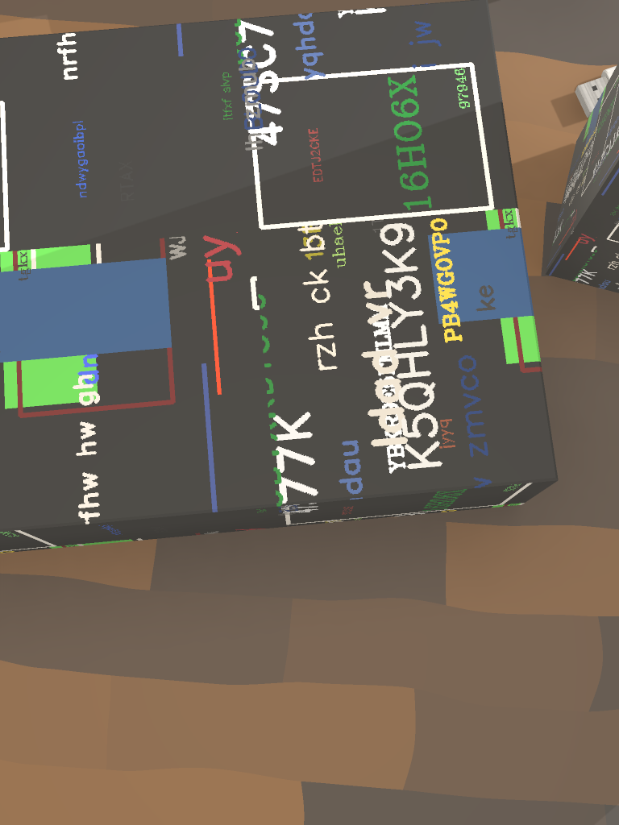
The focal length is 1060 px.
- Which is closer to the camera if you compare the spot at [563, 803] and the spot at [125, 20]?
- the spot at [563, 803]
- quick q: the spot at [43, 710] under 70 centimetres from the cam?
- yes
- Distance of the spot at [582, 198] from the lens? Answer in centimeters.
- 34.9 centimetres
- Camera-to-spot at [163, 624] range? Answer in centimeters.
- 36.3 centimetres
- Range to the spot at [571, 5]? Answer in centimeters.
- 41.6 centimetres
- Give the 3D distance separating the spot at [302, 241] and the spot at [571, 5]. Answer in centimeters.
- 17.1 centimetres
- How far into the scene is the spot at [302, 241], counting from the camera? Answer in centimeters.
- 33.4 centimetres
